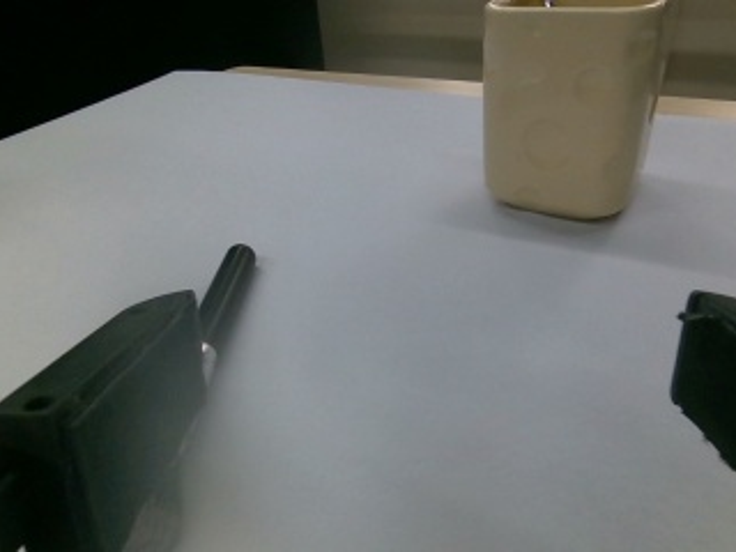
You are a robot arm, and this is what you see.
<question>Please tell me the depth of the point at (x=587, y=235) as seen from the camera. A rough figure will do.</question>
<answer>26 cm.</answer>
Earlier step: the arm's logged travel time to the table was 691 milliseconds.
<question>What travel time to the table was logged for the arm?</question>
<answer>The logged travel time was 691 milliseconds.</answer>
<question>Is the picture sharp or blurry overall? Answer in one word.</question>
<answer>Blurry</answer>
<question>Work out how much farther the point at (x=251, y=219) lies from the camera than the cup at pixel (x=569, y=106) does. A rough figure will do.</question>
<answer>9 cm.</answer>
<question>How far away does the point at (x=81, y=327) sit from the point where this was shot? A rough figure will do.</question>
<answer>26 cm.</answer>
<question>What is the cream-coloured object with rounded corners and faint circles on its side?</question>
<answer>A ceramic cup or holder</answer>
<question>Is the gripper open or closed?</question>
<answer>The gripper is open, with its two fingers far apart.</answer>
